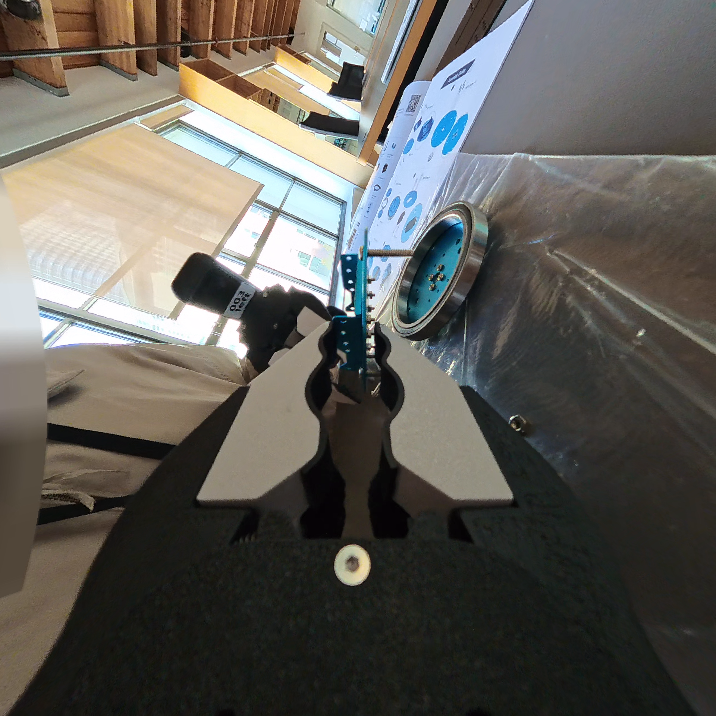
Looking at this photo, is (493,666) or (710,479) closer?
(493,666)

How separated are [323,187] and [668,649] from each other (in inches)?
204.53

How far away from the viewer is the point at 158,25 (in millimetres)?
3936

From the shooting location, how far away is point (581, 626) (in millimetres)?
43

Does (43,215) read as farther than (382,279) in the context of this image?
Yes

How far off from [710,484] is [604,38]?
0.195 metres

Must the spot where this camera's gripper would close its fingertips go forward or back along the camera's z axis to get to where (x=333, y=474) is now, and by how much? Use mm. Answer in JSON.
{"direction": "forward", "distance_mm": 128}

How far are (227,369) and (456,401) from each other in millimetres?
379

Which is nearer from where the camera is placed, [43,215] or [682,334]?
[682,334]

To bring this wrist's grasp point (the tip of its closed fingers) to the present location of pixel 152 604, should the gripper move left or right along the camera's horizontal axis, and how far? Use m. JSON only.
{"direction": "left", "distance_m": 0.030}

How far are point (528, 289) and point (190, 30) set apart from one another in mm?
7279

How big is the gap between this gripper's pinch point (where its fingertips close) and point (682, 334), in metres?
0.114

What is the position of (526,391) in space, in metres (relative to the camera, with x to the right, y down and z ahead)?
(0.068, 0.014, 0.121)

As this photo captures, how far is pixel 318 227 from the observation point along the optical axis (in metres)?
3.851

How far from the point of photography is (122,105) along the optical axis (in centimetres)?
307.7

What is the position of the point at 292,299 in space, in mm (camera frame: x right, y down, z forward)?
(-67, -60, 305)

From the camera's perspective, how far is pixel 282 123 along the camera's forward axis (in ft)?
13.087

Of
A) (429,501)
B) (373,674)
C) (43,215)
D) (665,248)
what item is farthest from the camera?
(43,215)

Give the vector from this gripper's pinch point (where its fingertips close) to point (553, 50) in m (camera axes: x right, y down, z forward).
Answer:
(0.114, -0.164, 0.023)

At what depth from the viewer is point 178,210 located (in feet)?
8.383

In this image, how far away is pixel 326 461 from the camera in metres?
0.080

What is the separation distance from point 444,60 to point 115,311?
2.344 meters

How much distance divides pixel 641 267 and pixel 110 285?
2451mm

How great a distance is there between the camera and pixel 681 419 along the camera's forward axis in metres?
0.076

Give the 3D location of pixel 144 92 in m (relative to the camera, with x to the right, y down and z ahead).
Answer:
(-2.466, -3.065, 3.470)

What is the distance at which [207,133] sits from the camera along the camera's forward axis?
13.058ft

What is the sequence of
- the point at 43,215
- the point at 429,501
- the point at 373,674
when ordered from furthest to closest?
the point at 43,215 → the point at 429,501 → the point at 373,674
